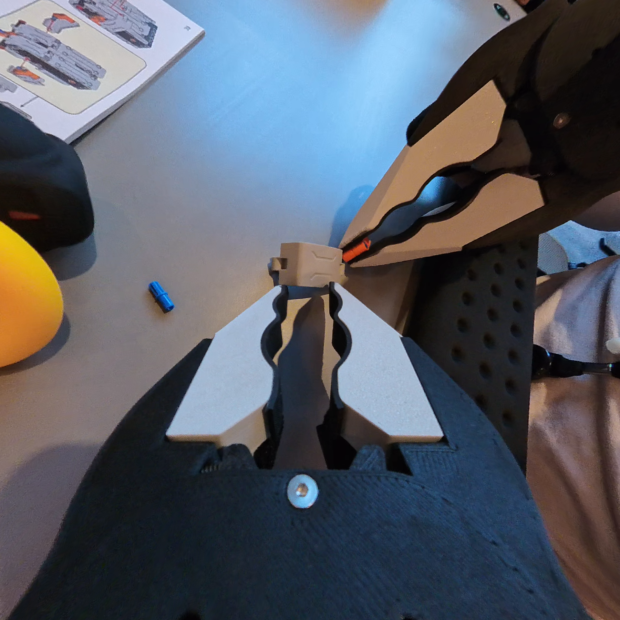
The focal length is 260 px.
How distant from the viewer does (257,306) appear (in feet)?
0.367

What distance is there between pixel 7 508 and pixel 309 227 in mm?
187

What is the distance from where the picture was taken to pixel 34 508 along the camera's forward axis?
9.7cm

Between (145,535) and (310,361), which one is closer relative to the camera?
(145,535)

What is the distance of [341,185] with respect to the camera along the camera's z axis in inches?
7.68

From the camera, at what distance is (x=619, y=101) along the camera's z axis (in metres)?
0.109

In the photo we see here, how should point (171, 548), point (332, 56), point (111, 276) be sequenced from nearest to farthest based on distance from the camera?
point (171, 548), point (111, 276), point (332, 56)

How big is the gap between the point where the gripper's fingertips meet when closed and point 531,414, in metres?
0.213

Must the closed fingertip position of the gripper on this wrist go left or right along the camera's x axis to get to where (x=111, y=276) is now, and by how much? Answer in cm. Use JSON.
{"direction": "left", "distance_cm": 9.6}

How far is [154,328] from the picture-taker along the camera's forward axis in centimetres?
12.7

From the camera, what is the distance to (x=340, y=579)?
0.132 feet

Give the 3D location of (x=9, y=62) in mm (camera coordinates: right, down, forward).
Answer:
(-151, -124, 131)

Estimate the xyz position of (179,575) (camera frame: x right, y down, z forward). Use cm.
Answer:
(-2.0, 4.1, 4.1)

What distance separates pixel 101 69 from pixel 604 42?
0.801 feet

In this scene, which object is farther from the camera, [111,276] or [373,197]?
[373,197]

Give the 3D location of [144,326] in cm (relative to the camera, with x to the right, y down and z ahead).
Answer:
(-8.0, 0.8, 12.6)

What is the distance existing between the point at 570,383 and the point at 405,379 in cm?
21.3

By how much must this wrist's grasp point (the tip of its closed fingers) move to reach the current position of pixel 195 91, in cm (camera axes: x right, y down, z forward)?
(-7.4, -12.9, 1.8)

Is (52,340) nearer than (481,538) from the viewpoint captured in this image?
No

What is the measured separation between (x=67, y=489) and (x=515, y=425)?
0.233 m

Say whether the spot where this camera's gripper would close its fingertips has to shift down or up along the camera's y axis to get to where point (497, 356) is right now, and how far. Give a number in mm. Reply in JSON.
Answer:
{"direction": "down", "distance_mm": 45}

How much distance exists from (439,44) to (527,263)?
0.292 metres

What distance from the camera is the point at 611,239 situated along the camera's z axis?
1847mm

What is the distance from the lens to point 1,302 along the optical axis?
83mm

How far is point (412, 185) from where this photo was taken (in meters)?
0.137

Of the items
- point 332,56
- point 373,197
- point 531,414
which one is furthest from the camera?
point 332,56

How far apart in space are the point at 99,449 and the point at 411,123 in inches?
8.85
